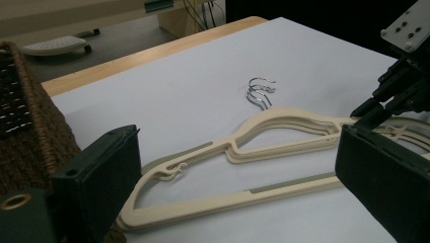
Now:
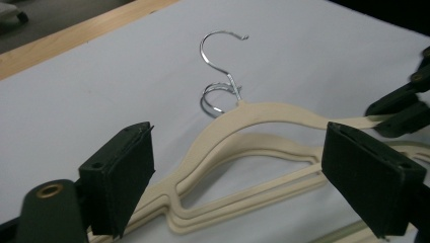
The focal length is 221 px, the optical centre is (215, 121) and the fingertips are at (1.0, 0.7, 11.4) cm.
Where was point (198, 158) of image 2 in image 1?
[248, 129]
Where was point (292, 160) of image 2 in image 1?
[310, 132]
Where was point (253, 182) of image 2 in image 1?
[283, 141]
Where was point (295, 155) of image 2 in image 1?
[312, 129]
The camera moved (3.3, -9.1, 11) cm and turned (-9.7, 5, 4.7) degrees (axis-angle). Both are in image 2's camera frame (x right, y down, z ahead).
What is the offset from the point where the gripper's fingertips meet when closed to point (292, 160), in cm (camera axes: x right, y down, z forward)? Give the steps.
Same point in image 1: (310, 132)
Lens distortion: small
Without the rotation = (310, 132) rotated by (9.7, -5, -4.7) degrees = (288, 88)
Shift in y = 88 - 160 = -72 px
Pixels from centre = 88 - 121 = -33 px
Depth = (focal length · move down - pixels from centre · move ahead) / shift = (221 · (-9.1) - (-33) · 11) / (-72) = (-2011.1 - (-363)) / (-72) = -1648.1 / (-72) = 22.9 cm
Right of the camera = (x - centre x) · depth / focal length = (292 - 215) · 22.9 / 221 = 8.0 cm
Down from the camera = (y - centre y) · depth / focal length = (160 - 121) · 22.9 / 221 = 4.0 cm
From the fingertips = (right, down, depth) - fingertips = (8.0, 4.0, 22.9) - (1.0, 0.7, 11.4) = (7.0, 3.3, 11.5) cm
Between the fingers? no
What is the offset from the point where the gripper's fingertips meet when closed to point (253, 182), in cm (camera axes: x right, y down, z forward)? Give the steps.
Same point in image 1: (283, 141)
Lens distortion: small
Without the rotation = (283, 141) rotated by (9.7, -5, -4.7) degrees = (262, 99)
Shift in y = 99 - 182 = -83 px
Pixels from centre = 99 - 121 = -22 px
Depth = (focal length · move down - pixels from centre · move ahead) / shift = (221 · (-9.1) - (-22) · 11) / (-83) = (-2011.1 - (-242)) / (-83) = -1769.1 / (-83) = 21.3 cm
Right of the camera = (x - centre x) · depth / focal length = (253 - 215) · 21.3 / 221 = 3.7 cm
Down from the camera = (y - centre y) · depth / focal length = (182 - 121) · 21.3 / 221 = 5.9 cm
From the fingertips = (right, down, depth) - fingertips = (3.7, 5.9, 21.3) - (1.0, 0.7, 11.4) = (2.7, 5.2, 9.9) cm
Between the fingers? no
